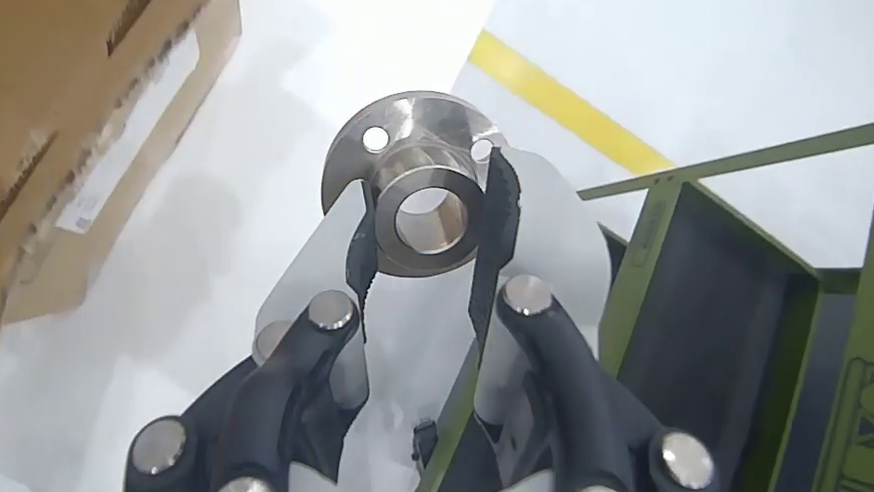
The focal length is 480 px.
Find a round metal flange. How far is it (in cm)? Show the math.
Location: (422, 149)
Edge pixels: (382, 270), (432, 91)
Apparent span = √((432 − 382)² + (270 − 91)²) = 186 px
Physical span ≈ 5.0 cm
Depth = focal length × physical span ÷ apparent span = 480 × 5.0 ÷ 186 = 12.9 cm
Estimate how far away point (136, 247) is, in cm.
33.0
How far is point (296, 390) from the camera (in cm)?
7.5
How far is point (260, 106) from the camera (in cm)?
35.8
